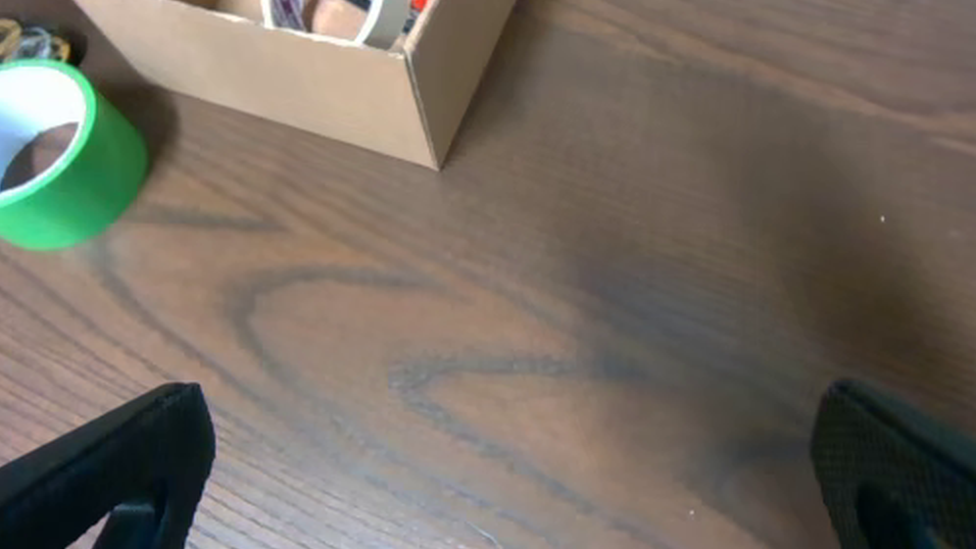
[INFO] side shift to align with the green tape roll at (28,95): 26cm to the left.
